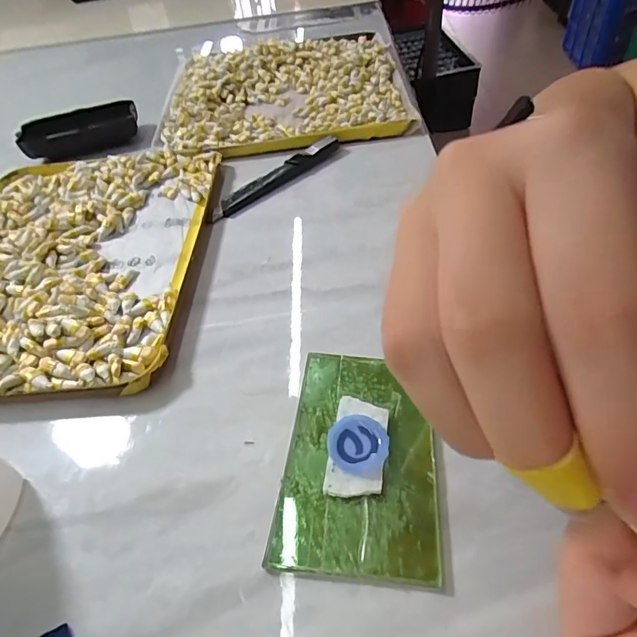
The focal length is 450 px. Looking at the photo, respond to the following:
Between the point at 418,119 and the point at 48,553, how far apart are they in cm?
38.9

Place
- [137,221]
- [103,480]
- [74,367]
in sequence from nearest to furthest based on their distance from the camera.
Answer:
[103,480], [74,367], [137,221]

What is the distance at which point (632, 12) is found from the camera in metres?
1.668

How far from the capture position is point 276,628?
169mm

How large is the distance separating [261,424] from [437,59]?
1.771 metres

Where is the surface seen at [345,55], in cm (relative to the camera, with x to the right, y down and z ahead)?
(2.8, -27.3, 46.8)

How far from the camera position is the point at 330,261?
301mm

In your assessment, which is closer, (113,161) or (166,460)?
(166,460)

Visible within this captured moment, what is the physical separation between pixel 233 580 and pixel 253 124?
15.05 inches

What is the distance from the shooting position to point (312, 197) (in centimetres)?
34.4

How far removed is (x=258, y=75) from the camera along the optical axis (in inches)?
19.07

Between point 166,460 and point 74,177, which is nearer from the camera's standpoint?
point 166,460

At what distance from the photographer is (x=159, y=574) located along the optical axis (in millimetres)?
185

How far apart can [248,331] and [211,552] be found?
121mm

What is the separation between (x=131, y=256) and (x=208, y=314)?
0.293 feet

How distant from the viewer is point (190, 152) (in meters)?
0.392

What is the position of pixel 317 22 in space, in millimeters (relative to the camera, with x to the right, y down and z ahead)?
(-2, -403, 611)

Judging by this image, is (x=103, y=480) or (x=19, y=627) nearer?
(x=19, y=627)

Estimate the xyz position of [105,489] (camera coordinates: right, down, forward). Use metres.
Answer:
(-0.101, 0.081, 0.212)

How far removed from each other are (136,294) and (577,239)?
0.884ft

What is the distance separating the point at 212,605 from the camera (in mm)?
177

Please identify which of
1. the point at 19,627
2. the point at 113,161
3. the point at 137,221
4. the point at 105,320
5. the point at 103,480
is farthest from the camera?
the point at 113,161

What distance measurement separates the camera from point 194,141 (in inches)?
15.66
